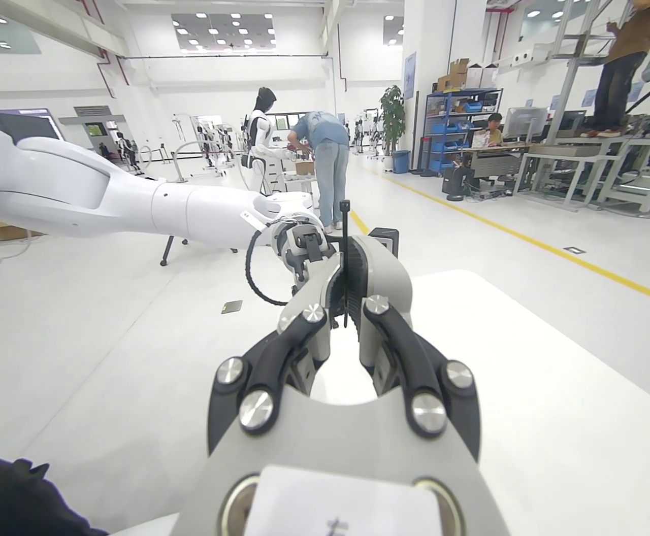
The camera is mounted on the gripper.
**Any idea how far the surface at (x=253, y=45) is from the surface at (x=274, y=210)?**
7.238 meters

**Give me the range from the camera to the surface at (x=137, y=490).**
0.781 meters

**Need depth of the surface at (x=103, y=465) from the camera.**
0.843 meters

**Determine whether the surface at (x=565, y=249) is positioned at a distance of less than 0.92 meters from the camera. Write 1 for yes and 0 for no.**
0

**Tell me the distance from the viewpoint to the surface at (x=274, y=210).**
0.343 meters

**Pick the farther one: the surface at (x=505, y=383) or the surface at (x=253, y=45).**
the surface at (x=253, y=45)

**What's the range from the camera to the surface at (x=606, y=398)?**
0.363 meters

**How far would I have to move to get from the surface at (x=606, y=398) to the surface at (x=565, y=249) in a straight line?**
2.364 meters

